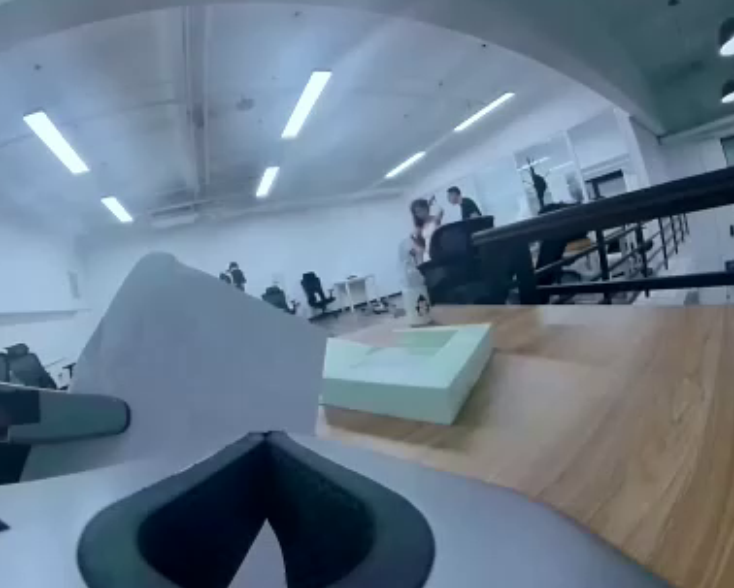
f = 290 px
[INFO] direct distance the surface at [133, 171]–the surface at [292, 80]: 2.75 m
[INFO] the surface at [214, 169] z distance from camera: 4.22 m
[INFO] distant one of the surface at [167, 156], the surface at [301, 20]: the surface at [167, 156]
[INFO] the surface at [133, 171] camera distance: 3.28 m
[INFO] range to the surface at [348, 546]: 0.07 m
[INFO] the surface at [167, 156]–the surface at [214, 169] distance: 0.92 m
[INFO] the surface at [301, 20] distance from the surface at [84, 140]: 2.99 m
